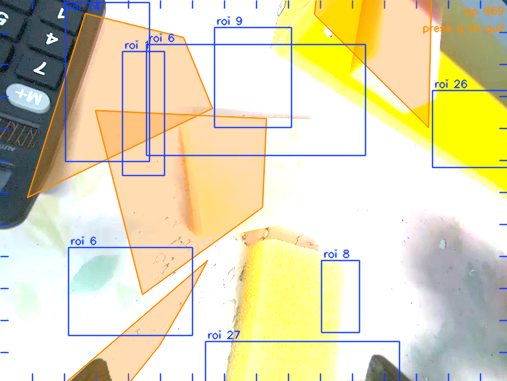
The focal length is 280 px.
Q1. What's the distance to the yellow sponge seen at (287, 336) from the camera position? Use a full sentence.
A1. The distance from the camera to the yellow sponge seen at (287, 336) is 17.0 centimetres.

